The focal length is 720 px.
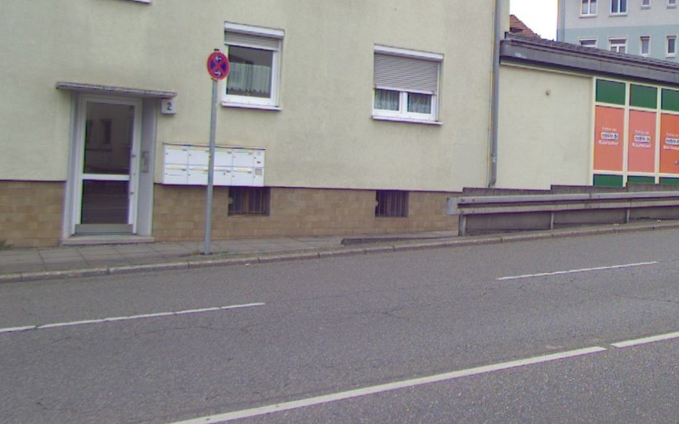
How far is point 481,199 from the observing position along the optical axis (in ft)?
42.9

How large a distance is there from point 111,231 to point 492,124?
7.84 metres

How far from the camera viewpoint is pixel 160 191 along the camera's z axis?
40.9ft

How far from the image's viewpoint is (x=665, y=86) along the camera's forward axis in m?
17.7

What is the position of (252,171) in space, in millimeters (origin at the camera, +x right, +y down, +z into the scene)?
(-1506, -698, 12966)

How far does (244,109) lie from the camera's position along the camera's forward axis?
12.9m

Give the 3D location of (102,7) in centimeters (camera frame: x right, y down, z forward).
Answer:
(-374, -314, 1180)

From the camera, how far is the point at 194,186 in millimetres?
12703

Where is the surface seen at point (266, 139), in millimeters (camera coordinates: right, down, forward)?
(-1293, -1268, 13158)

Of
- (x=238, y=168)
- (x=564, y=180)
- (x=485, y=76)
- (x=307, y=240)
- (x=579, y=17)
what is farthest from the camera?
(x=579, y=17)

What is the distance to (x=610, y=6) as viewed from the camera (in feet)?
168

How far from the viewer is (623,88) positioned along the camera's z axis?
17.0m

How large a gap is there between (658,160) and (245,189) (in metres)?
10.6

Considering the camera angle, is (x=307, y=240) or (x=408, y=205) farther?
(x=408, y=205)

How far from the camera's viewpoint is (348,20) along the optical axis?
44.8ft

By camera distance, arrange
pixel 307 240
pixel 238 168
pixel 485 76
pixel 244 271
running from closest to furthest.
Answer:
pixel 244 271 < pixel 307 240 < pixel 238 168 < pixel 485 76

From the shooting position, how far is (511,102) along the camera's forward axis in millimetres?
15556

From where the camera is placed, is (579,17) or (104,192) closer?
(104,192)

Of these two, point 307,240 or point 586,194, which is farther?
point 586,194

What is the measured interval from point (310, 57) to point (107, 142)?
571 cm

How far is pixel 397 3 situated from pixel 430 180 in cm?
353

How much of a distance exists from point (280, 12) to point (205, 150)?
2.78 m

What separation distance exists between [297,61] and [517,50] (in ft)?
16.8
